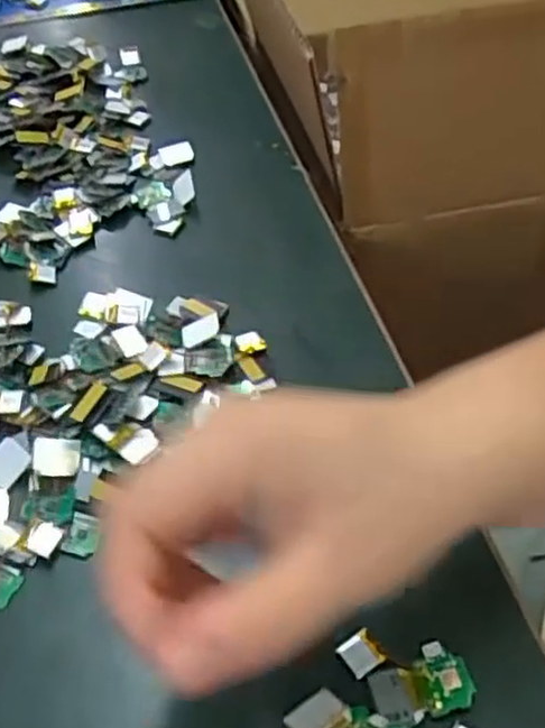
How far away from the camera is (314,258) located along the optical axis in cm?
49.2

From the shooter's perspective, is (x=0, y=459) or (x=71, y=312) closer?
(x=0, y=459)

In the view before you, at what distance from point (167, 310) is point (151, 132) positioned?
0.174 meters

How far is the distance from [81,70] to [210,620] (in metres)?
0.506

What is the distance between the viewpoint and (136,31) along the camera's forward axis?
653mm

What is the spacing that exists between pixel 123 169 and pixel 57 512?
261 millimetres

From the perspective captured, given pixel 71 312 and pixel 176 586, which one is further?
pixel 71 312

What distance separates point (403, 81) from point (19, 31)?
0.335m

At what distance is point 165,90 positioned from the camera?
1.959ft

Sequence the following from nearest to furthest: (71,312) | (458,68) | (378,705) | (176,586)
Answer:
(176,586) < (378,705) < (71,312) < (458,68)

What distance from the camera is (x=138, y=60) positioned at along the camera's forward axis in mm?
620

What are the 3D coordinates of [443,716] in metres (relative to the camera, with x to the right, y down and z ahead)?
(0.066, 0.136, 0.317)

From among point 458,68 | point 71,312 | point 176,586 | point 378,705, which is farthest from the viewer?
point 458,68

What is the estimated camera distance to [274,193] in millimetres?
532

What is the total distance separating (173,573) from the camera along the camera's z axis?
8.37 inches

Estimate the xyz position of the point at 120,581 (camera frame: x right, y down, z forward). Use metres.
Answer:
(-0.040, 0.057, 0.209)

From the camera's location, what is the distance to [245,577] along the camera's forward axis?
0.217 metres

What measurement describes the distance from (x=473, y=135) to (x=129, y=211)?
0.877ft

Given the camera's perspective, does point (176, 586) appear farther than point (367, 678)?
No

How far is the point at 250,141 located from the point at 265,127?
1.8 centimetres

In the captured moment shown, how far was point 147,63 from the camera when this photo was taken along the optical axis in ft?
2.037

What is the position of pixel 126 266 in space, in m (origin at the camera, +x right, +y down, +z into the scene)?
(-0.088, -0.059, 0.479)

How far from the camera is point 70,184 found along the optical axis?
51.6cm
